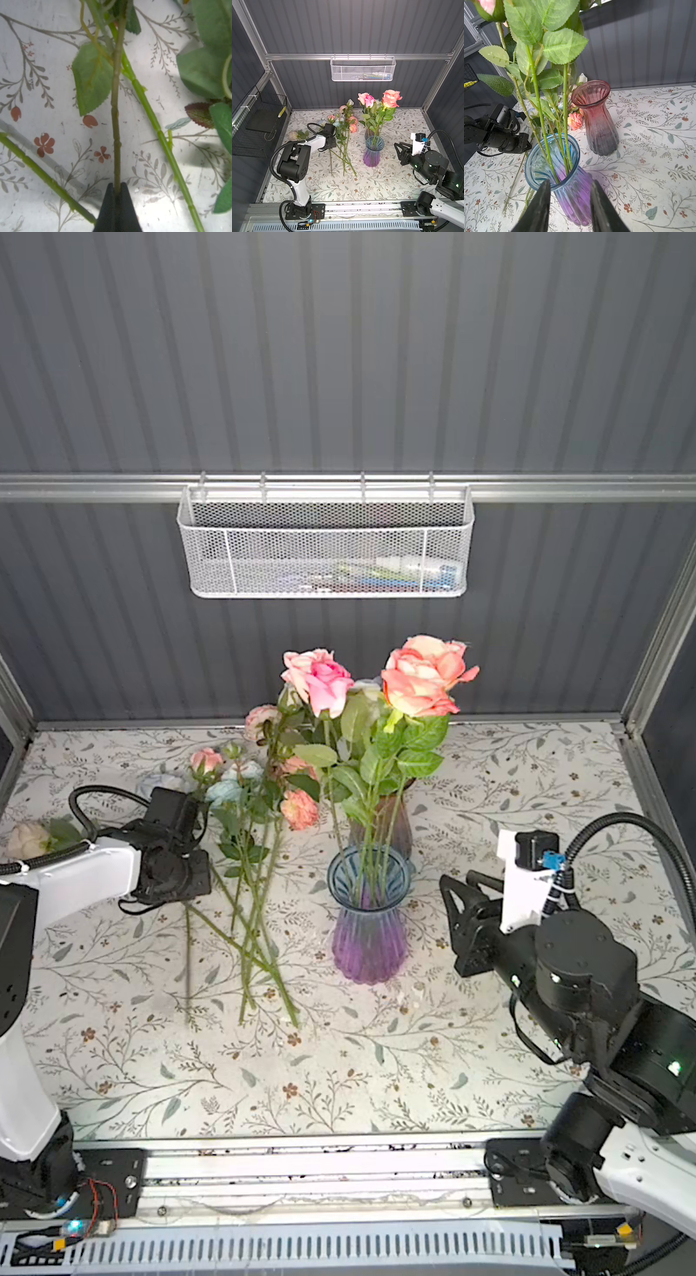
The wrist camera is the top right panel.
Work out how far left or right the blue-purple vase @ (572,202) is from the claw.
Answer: Right 7 millimeters.
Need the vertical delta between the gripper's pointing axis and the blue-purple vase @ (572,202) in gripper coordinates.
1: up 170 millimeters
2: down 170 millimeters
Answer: 2
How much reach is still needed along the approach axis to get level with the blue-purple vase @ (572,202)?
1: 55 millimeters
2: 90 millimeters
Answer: 2
